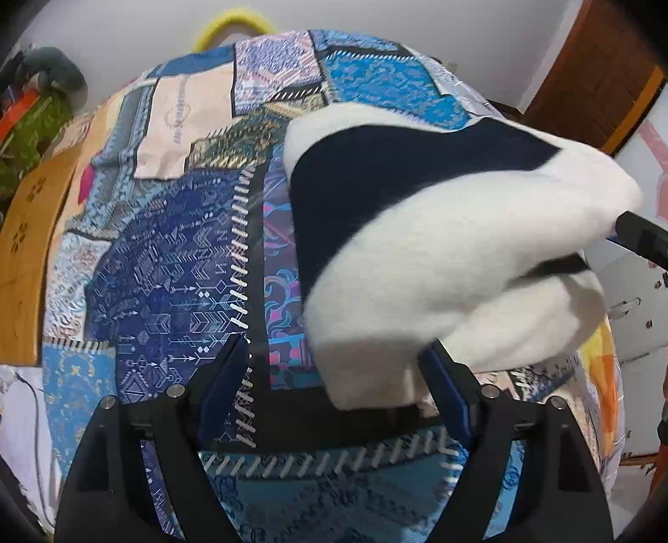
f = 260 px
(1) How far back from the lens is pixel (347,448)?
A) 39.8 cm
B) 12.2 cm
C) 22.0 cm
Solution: B
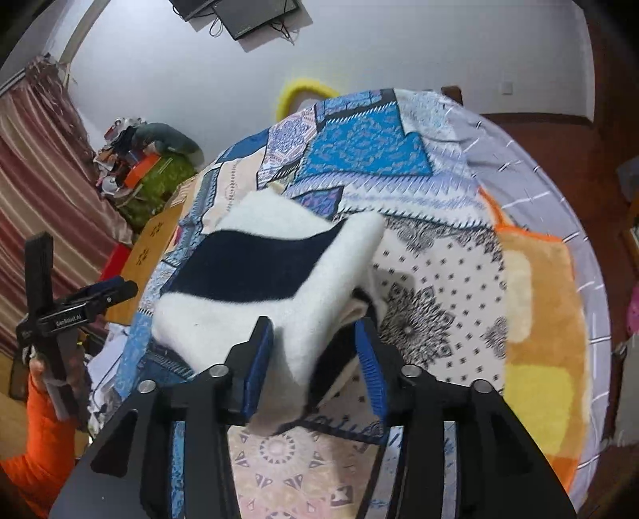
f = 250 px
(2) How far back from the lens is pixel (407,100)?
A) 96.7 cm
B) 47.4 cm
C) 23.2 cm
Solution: B
